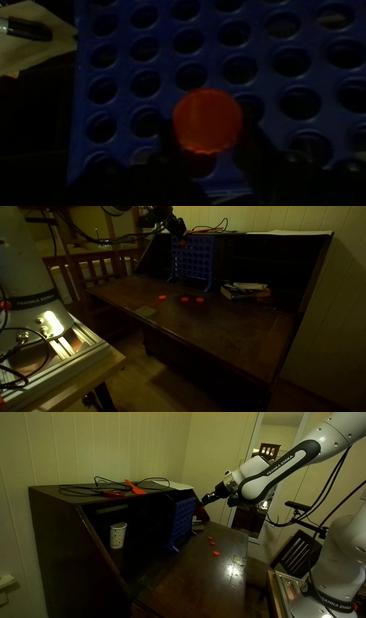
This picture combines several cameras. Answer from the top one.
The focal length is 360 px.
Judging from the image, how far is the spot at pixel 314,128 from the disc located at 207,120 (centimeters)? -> 9.8 cm
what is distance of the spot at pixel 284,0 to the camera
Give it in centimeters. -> It's roughly 28.1 cm from the lens.
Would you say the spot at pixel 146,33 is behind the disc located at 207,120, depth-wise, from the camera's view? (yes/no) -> yes
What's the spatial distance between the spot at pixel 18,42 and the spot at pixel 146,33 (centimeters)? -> Best guess: 21.9 cm.
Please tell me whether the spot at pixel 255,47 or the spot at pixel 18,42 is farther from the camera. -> It's the spot at pixel 18,42.
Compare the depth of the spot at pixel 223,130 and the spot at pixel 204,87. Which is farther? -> The spot at pixel 204,87 is more distant.
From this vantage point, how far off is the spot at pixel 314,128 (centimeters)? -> Its depth is about 23.0 cm.
